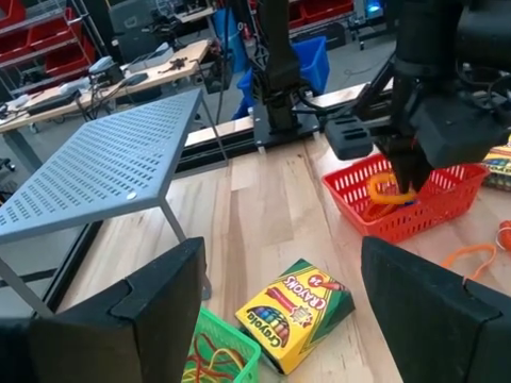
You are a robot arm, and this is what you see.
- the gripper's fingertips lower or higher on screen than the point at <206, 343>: Higher
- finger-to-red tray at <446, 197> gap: 12.8 inches
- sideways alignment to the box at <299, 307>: 1.3 inches right
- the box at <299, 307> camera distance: 13.2 inches
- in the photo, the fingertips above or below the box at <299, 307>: Above
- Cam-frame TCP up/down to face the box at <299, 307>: Down
